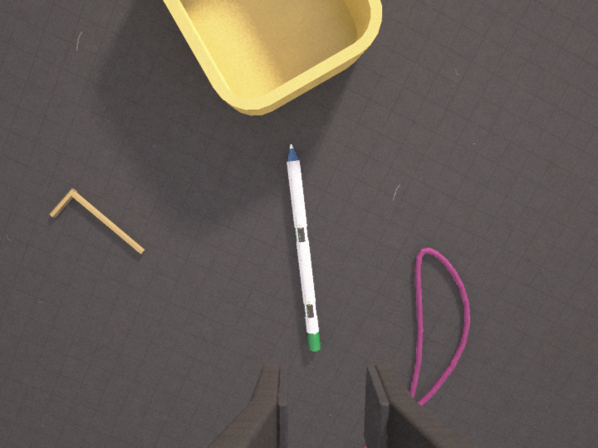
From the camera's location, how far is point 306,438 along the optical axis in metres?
0.315

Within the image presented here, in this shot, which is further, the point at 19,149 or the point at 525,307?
the point at 525,307

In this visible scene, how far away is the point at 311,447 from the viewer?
316mm

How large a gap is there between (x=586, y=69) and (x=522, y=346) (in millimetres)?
203

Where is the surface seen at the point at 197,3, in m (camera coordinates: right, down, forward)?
(-0.063, -0.137, 0.249)

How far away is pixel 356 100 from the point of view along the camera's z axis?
10.55 inches

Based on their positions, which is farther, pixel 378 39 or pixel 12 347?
pixel 12 347

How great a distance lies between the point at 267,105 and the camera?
0.224 m

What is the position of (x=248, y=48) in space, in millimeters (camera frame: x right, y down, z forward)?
(-32, -112, 256)

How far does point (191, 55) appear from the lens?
0.845 feet

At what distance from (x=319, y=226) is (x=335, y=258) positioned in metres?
0.027

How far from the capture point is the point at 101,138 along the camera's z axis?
265 millimetres

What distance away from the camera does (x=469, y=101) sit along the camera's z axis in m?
0.272

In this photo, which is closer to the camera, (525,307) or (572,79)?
(572,79)

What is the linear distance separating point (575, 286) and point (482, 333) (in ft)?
0.252

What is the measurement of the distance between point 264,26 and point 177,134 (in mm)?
89

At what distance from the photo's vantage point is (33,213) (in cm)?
27.2
